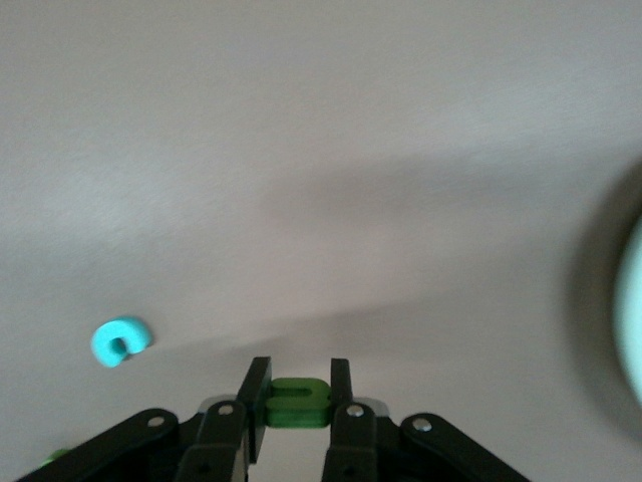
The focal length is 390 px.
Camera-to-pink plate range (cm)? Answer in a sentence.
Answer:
I can't see the pink plate here.
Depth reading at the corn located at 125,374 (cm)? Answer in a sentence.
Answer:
The camera can't see the corn from here.
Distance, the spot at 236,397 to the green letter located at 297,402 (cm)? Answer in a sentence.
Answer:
It's about 2.4 cm.
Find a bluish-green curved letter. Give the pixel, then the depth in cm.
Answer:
121,342, 20.2 cm
